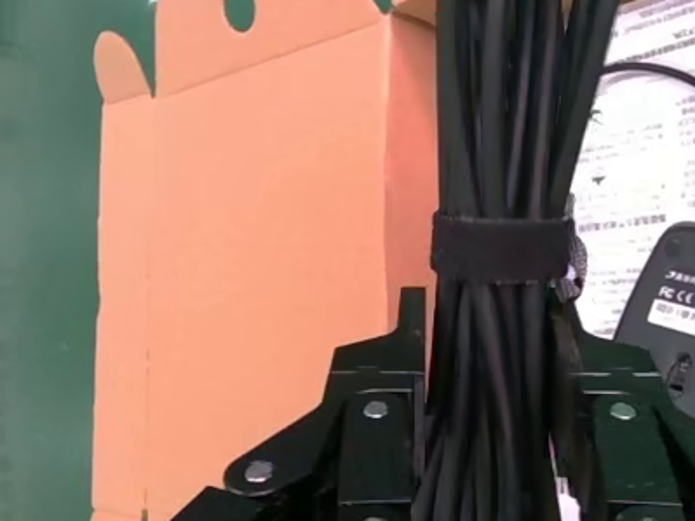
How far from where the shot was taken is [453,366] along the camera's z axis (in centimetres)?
14.2

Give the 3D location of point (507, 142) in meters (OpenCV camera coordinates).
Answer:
(0.028, -0.021, 0.131)

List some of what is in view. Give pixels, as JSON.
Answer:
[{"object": "coiled data cable", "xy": [502, 135]}]

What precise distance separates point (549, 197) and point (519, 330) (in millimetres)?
25

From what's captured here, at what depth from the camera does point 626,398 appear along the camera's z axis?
11.9 centimetres

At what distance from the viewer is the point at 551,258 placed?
13.3 cm

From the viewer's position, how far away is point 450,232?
0.135 meters

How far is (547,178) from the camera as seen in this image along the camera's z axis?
5.18 inches

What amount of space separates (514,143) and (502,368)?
0.132 feet

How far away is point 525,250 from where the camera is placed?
131 mm

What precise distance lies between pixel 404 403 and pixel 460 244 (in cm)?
3.0

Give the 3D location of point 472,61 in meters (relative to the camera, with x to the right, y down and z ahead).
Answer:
(0.022, -0.035, 0.132)

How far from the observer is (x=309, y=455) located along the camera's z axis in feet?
0.369

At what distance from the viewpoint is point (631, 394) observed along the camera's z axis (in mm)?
120
